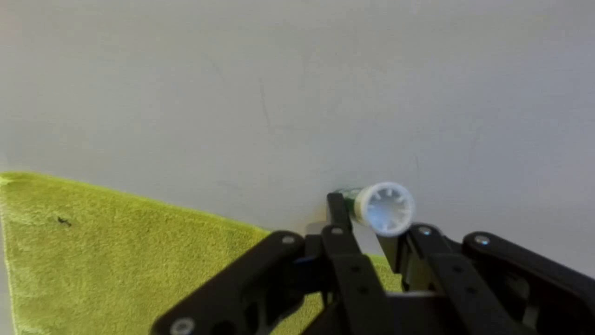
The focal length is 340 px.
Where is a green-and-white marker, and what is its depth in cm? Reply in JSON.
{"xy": [381, 204], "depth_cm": 15.2}
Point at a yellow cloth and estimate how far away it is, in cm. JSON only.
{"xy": [112, 251], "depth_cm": 25.5}
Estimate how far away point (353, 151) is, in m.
0.229
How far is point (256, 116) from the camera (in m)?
0.219
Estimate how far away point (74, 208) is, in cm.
23.9
